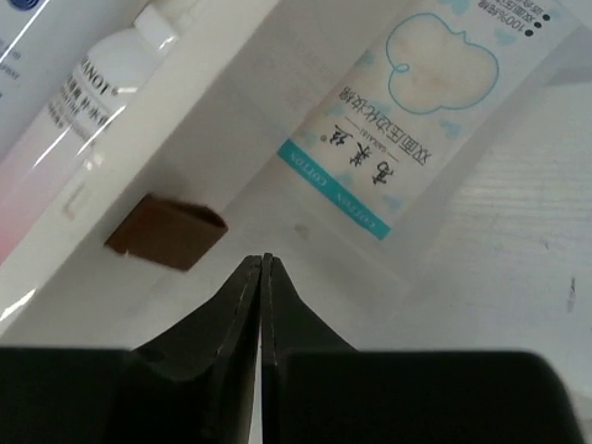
- how much behind pixel (470,384) is pixel (57,68)
[millimeters]
- 125mm.
- Less than 90mm between the lens and pixel (126,27)? Write 1 for yes and 0 for no.
- 0
- Depth check: is pixel (279,194) in front of pixel (22,19) from the camera's point of view? Write 1 for yes and 0 for no.
- 0
- Is pixel (305,221) at less than 500mm from the camera? Write 1 for yes and 0 for no.
- 1
- Estimate the distance between the camera and pixel (378,205). [millimeters]
- Pixel (378,205) sits about 203mm away.
- How far is it from pixel (22,19) over to pixel (378,205) (millimeters)?
- They're about 145mm apart.
